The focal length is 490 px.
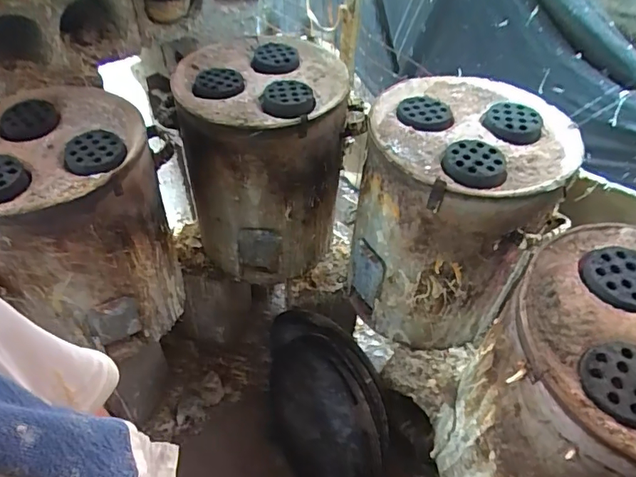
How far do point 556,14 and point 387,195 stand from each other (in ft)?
3.168

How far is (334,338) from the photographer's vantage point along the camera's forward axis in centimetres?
111.3

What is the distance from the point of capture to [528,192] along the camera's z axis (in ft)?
2.591

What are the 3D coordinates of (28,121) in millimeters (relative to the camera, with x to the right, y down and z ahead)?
(-535, -216, 857)

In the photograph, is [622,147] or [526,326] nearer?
[526,326]

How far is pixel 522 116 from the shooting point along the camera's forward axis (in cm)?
92.6

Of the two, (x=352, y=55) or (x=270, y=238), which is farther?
(x=352, y=55)

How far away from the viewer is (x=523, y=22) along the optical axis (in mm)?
1463

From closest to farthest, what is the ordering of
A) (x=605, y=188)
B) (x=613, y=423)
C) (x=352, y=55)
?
(x=613, y=423) → (x=605, y=188) → (x=352, y=55)

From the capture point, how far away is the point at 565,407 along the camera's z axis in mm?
570

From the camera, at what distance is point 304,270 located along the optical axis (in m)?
1.236

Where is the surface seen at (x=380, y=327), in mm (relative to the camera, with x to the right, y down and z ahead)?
(143, 205, 1137)

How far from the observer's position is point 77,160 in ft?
2.610

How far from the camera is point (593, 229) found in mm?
744

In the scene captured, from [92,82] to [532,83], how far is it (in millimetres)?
1289

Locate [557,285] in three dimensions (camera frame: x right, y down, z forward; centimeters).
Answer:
(31.9, 6.3, 68.0)

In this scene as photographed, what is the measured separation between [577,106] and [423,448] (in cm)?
102.5

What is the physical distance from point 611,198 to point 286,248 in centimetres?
66.1

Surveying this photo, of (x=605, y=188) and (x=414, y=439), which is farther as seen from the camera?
(x=414, y=439)

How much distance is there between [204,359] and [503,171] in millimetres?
1021

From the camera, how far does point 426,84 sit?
0.992m

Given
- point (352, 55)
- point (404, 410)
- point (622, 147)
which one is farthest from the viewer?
point (352, 55)

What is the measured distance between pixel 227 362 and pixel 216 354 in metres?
0.040
